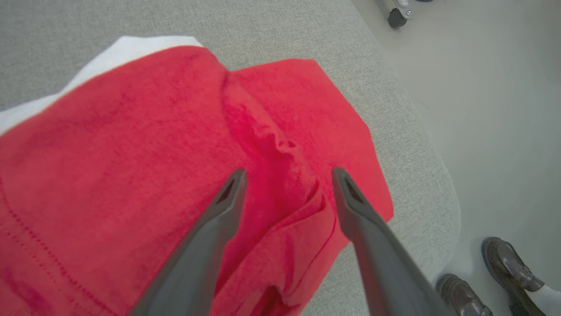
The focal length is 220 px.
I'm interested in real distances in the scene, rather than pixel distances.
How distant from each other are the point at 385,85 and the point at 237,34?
16.0cm

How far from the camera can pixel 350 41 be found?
23.2 cm

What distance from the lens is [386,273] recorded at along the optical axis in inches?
2.42

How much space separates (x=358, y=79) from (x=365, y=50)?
0.040 meters

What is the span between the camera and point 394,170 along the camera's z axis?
209 millimetres

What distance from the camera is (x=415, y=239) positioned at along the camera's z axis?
0.198m

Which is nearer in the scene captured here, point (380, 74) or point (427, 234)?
point (427, 234)

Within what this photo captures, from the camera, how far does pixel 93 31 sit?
17.9 cm

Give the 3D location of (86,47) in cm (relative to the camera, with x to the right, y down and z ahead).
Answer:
(-16.1, -9.1, 17.4)

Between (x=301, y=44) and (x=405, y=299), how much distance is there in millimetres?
221

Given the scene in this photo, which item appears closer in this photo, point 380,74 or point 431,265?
point 431,265

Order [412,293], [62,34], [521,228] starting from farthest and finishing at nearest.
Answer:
[521,228] > [62,34] > [412,293]

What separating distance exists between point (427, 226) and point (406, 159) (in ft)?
0.217

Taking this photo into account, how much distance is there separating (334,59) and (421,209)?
0.170m

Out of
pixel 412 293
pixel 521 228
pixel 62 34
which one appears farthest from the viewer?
pixel 521 228

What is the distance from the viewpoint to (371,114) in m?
0.217

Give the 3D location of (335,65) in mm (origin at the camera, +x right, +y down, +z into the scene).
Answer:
(56, -92, 218)

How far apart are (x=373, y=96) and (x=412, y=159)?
2.93 inches

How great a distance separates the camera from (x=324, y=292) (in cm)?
17.4

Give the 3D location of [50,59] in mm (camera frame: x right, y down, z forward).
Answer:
(-187, -79, 165)

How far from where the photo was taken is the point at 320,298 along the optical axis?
17.3cm

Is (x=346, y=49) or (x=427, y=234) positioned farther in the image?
(x=346, y=49)

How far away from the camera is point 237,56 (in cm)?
19.8
